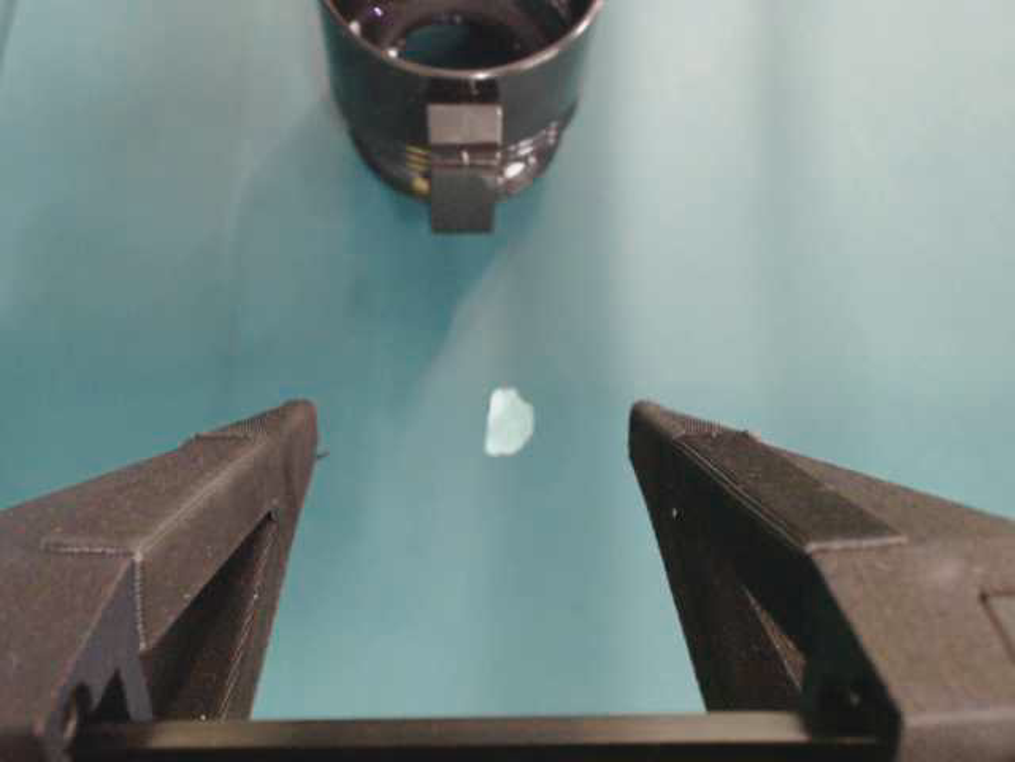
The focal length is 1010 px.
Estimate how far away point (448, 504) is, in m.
0.257
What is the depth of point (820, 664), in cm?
9.8
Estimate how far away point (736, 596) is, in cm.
13.3
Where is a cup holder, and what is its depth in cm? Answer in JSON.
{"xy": [462, 80], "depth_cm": 21.6}
